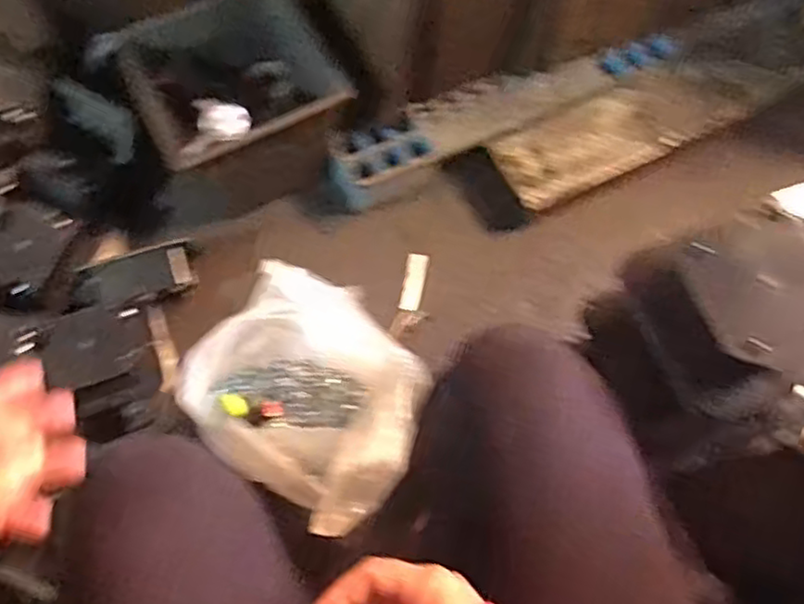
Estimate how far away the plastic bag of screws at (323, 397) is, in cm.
58.0
